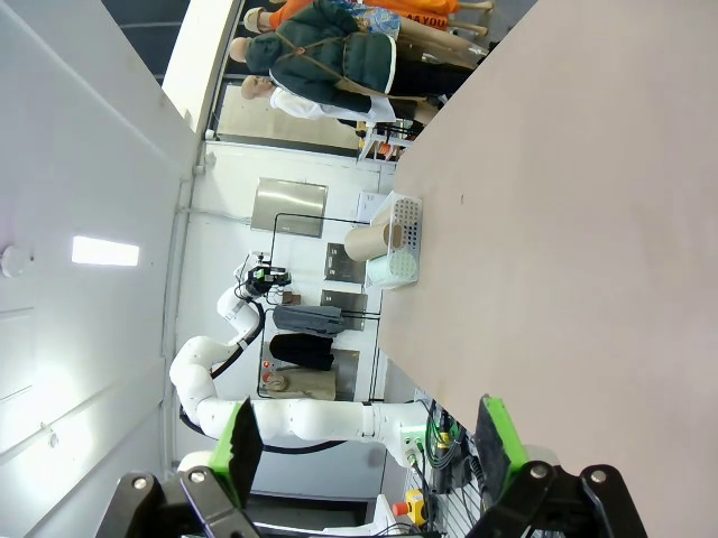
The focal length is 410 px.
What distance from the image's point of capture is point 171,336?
12.951ft

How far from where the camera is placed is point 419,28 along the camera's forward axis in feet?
6.662

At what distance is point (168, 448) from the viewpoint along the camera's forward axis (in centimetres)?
395.1

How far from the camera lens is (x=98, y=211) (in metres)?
2.290

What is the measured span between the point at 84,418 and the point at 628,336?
306.0 cm

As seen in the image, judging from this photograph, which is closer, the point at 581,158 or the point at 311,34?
the point at 581,158

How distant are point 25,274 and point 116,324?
1254 millimetres

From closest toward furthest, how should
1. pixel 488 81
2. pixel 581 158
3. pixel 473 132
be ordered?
pixel 581 158 → pixel 488 81 → pixel 473 132

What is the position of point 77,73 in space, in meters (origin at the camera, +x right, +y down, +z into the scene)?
(-1.552, -1.160, 1.621)

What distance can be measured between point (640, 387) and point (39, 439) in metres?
2.654

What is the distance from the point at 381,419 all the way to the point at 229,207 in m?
3.600

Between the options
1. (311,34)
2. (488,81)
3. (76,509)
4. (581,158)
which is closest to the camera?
(581,158)

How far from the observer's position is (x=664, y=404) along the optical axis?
0.743 ft

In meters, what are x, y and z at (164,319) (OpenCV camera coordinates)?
(-2.039, 0.365, 3.874)

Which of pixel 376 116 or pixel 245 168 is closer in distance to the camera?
pixel 376 116

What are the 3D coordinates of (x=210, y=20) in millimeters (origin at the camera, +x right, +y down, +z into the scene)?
(-1704, -2990, 3694)

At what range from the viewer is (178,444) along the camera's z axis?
3976 mm

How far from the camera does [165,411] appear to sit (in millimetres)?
3940

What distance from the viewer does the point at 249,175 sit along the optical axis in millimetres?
4146

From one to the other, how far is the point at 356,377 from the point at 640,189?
13.829 ft

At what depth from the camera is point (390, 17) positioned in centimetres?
197.3

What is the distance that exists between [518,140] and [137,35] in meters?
4.865

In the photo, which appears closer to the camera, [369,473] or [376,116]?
[376,116]
